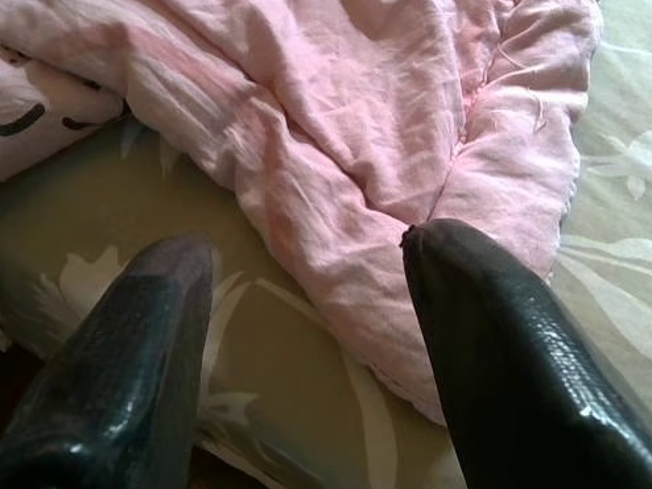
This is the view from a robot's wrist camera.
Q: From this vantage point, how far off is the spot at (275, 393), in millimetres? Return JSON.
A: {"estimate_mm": 215}
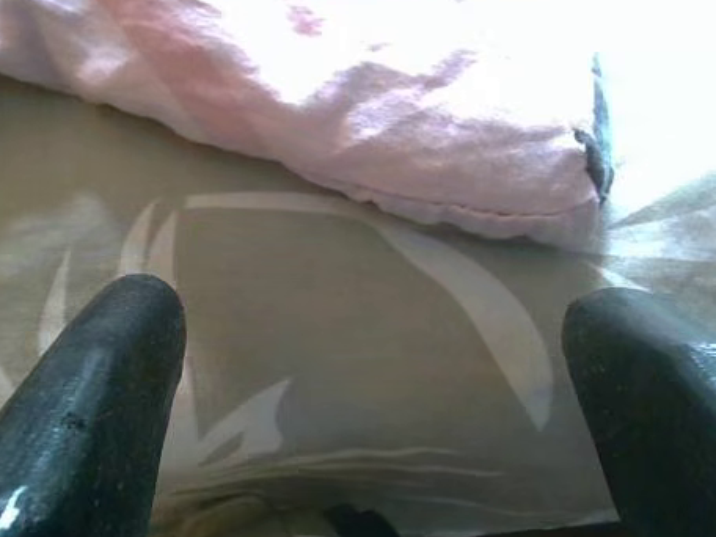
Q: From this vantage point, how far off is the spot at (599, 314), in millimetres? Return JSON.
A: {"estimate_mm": 94}
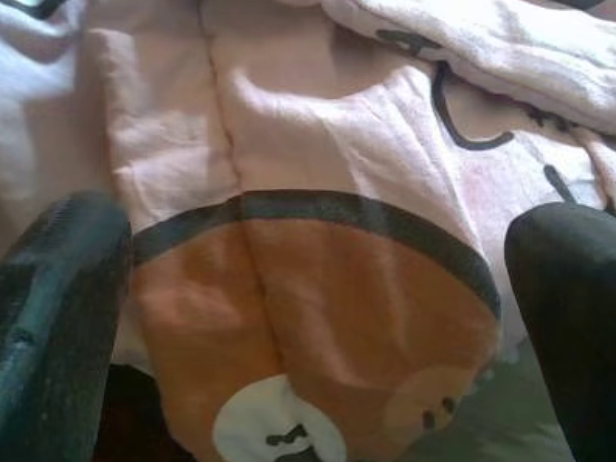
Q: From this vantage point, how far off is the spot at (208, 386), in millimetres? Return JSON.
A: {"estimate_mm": 222}
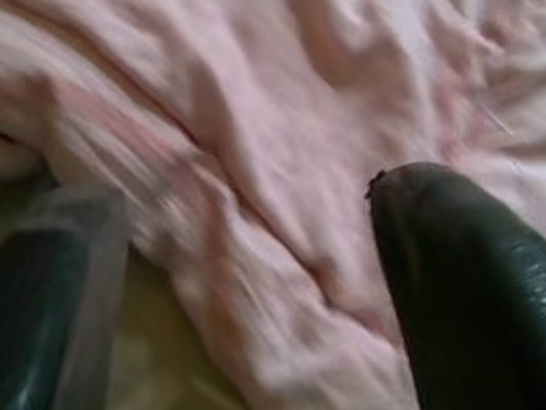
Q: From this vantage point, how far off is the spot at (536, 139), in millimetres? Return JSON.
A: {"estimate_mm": 263}
